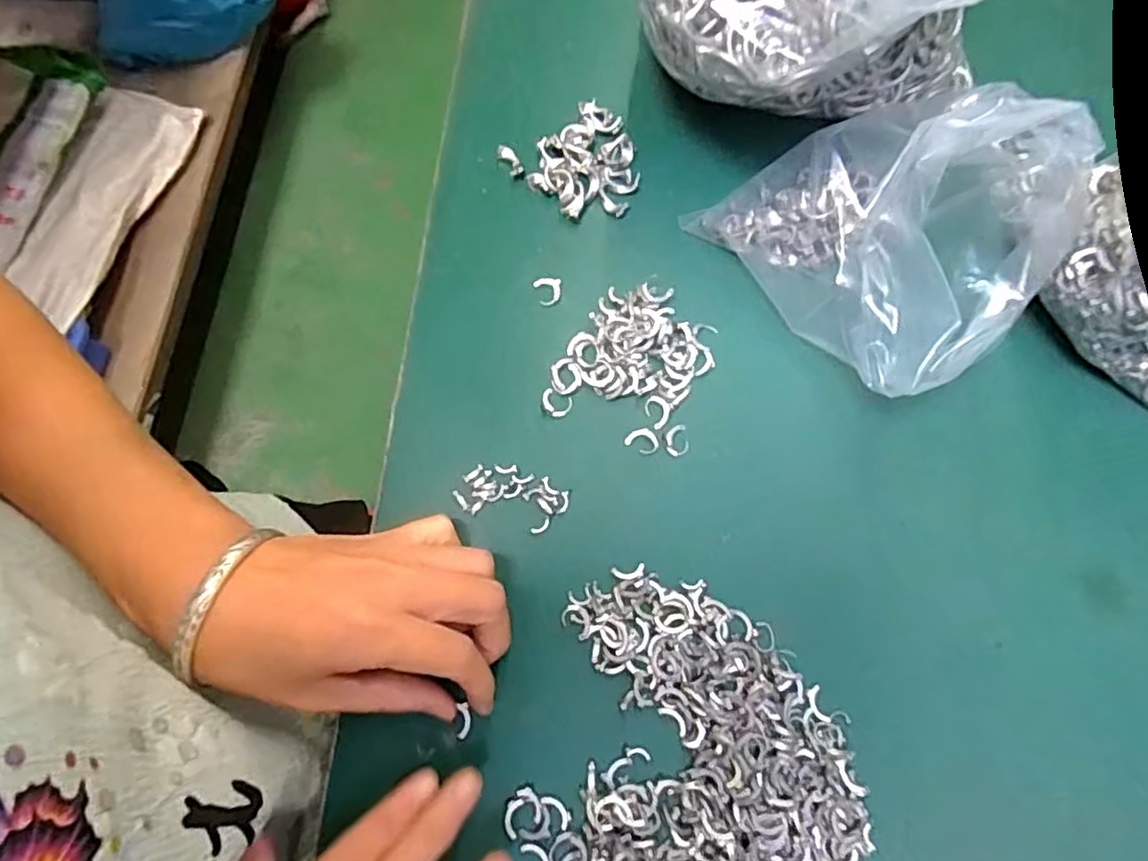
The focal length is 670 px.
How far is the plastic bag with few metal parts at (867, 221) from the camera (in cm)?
26.5
